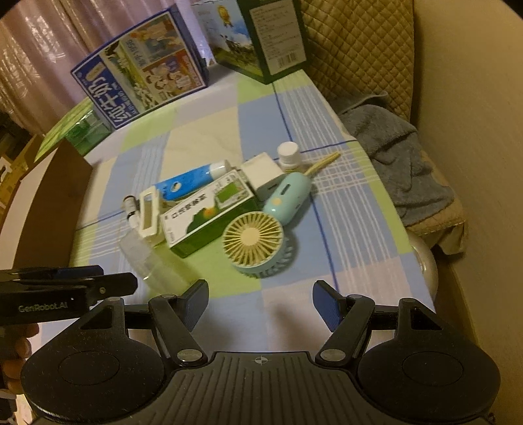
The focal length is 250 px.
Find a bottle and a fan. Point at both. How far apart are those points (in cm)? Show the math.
Bottle: pixel (289, 157), depth ≈ 27.4 cm
Fan: pixel (253, 239), depth ≈ 24.2 cm
Gap in the image plane ≈ 10.1 cm
Depth gap = 27.4 - 24.2 = 3.2 cm
Total distance = √(gap in the image plane² + depth gap²) = √(10.1² + 3.2²) = 10.6 cm
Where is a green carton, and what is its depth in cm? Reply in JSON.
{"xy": [255, 37], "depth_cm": 35.1}
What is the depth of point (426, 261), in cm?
36.1
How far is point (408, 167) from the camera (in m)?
0.571
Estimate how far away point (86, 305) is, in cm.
12.1
